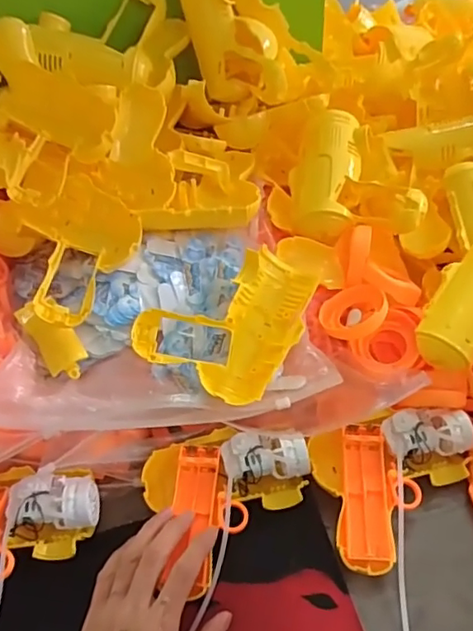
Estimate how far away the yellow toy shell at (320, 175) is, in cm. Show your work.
Opposite edges: (338, 109), (314, 239)
Actual span ≈ 12.7 cm
Span in pixels = √((338 - 314)² + (239 - 109)²) = 132 px
Focal length ≈ 560 px
Depth = focal length · actual span / span in pixels = 560 · 12.7 / 132 = 53.9 cm
